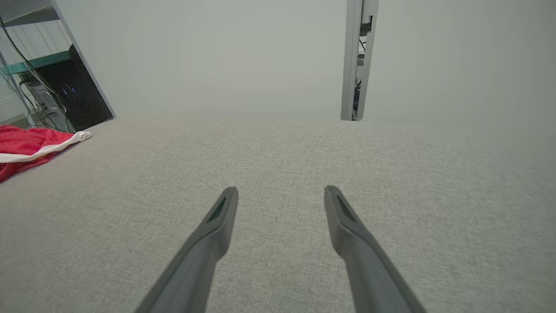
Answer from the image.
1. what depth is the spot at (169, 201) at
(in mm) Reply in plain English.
The spot at (169, 201) has a depth from the camera of 232 mm.
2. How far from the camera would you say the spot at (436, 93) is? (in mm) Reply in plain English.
In this image, the depth of the spot at (436, 93) is roughly 545 mm.
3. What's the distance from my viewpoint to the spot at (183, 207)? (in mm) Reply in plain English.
Relative to the camera, the spot at (183, 207) sits at a depth of 222 mm.
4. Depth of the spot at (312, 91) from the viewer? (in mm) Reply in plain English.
Along the camera's viewing axis, the spot at (312, 91) is 638 mm out.
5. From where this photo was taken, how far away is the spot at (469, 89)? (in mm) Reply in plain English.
From the viewpoint of this photo, the spot at (469, 89) is 512 mm away.
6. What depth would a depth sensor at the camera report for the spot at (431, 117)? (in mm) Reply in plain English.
In this image, the depth of the spot at (431, 117) is roughly 580 mm.
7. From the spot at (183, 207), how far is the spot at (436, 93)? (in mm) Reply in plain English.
Straight-line distance, the spot at (183, 207) to the spot at (436, 93): 645 mm.
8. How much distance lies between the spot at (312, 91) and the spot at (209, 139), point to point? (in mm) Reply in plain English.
The real-world distance between the spot at (312, 91) and the spot at (209, 139) is approximately 405 mm.
